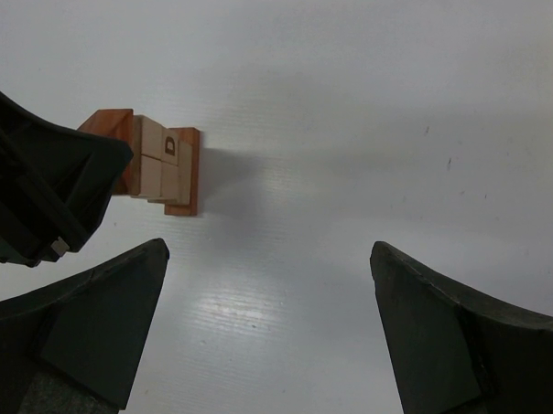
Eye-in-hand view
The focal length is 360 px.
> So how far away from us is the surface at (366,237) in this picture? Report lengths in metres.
0.339 m
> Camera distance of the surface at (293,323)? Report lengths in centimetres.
34.9 cm
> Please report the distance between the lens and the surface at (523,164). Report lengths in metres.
0.314 m
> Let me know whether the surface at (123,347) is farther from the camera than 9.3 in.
No
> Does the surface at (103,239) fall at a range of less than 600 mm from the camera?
Yes
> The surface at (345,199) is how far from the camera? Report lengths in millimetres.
344 mm
